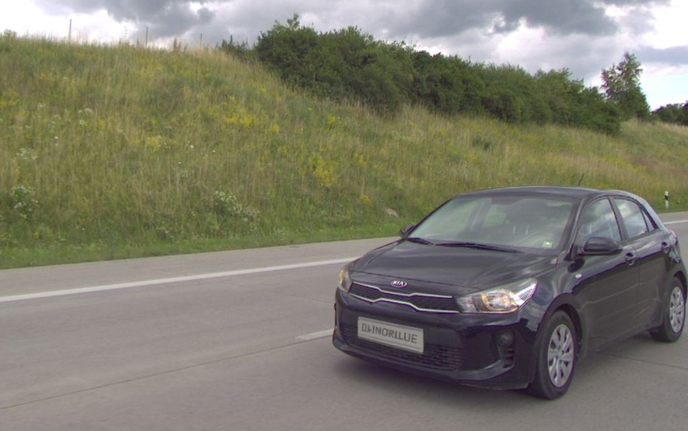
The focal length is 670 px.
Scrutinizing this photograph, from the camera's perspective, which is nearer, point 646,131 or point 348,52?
point 348,52

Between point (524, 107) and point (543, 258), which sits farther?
point (524, 107)

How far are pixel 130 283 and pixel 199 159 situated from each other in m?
13.9

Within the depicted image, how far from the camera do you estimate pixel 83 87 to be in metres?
24.2

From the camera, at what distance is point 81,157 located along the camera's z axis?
1919 centimetres

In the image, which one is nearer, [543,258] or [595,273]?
[543,258]

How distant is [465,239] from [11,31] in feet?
85.5

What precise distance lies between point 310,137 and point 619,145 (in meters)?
43.8

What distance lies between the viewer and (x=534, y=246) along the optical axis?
550 cm

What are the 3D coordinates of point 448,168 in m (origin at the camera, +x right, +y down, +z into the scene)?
(5.08, -2.27, 34.67)

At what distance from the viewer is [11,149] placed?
58.4 feet

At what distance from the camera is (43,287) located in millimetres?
8682

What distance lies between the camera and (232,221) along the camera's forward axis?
63.8 feet

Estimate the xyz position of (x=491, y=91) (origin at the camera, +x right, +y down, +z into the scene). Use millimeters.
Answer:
(11207, -9301, 54046)

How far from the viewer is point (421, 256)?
18.4 ft

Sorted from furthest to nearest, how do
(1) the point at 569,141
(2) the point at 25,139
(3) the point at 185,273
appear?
1. (1) the point at 569,141
2. (2) the point at 25,139
3. (3) the point at 185,273

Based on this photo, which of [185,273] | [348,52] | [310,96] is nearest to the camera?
[185,273]

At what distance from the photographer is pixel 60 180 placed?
17.2 m

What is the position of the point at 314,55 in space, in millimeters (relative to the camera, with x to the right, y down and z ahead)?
(-1766, -8972, 38816)

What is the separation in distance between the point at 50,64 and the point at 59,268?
1640 cm

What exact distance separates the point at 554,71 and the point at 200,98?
2062 inches

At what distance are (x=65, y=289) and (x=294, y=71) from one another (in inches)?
1225

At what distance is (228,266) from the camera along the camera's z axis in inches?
446
